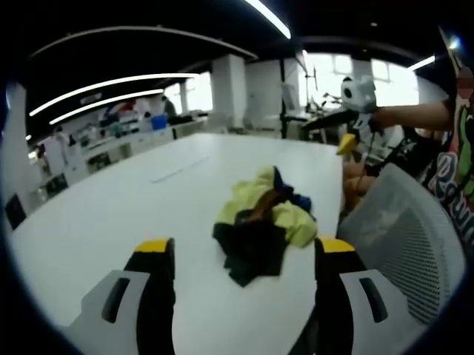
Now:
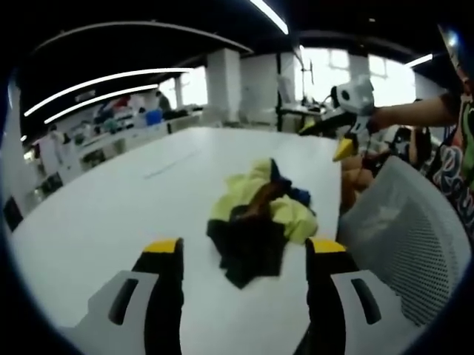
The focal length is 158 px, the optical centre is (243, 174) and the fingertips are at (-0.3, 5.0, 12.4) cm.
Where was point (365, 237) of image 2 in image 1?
[366, 243]
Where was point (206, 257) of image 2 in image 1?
[212, 257]
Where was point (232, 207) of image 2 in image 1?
[237, 211]
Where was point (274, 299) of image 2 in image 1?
[274, 297]
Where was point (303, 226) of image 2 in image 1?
[303, 230]
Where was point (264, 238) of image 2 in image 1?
[267, 240]
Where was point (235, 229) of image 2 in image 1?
[240, 232]
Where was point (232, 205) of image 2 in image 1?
[237, 209]
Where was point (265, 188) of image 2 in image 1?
[268, 194]
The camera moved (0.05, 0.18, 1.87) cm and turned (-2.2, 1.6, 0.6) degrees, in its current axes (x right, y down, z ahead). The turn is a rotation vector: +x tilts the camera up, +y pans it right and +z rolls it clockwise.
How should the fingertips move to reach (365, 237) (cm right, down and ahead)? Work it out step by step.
In image 1: (366, 243)
Lens distortion: too large to triangulate
Depth ≈ 18.2 cm
Right of the camera ≈ 19.8 cm
Down from the camera ≈ 10.3 cm
Offset = (right, down, depth) − fingertips = (19.8, 10.3, 18.2) − (-0.3, 5.0, 12.4) = (20.1, 5.3, 5.8) cm
Between the fingers? no
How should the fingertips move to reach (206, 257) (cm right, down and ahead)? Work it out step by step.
In image 1: (212, 257)
Lens distortion: too large to triangulate
Depth ≈ 22.0 cm
Right of the camera ≈ -5.9 cm
Down from the camera ≈ 13.1 cm
Offset = (right, down, depth) − fingertips = (-5.9, 13.1, 22.0) − (-0.3, 5.0, 12.4) = (-5.6, 8.1, 9.6) cm
Between the fingers? no
